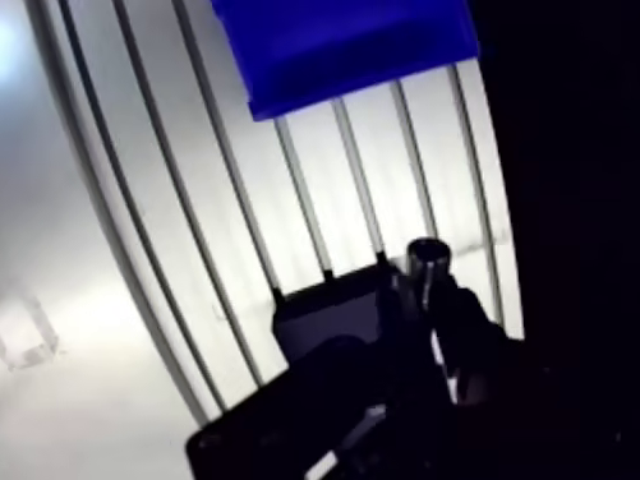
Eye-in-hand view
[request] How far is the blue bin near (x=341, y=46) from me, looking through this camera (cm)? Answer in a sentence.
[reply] The depth of the blue bin near (x=341, y=46) is 37.1 cm.
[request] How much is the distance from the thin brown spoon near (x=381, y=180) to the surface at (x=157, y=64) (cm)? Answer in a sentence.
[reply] I can't see the thin brown spoon here.
